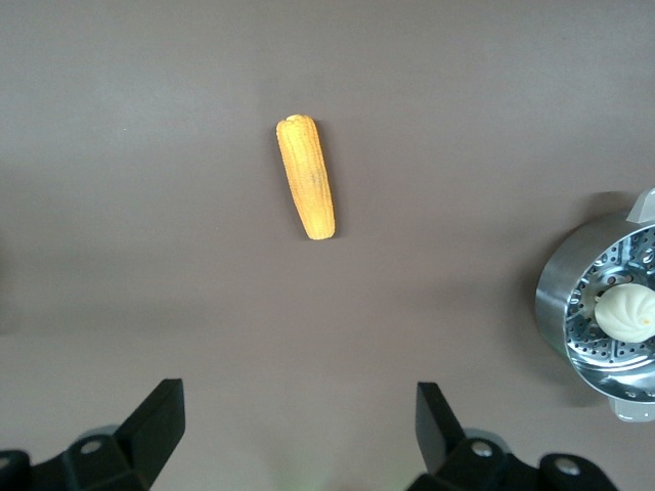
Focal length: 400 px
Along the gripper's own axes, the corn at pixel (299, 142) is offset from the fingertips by 0.9 inches left, 5.8 inches up and 12.8 inches forward.
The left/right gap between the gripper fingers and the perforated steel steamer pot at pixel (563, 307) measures 11.8 inches right.
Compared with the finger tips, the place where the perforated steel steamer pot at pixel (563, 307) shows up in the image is higher.
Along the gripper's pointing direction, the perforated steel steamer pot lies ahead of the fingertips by 12.2 inches.
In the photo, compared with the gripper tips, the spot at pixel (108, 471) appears lower.
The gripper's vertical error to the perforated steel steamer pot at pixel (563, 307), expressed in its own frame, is 2.0 inches down.
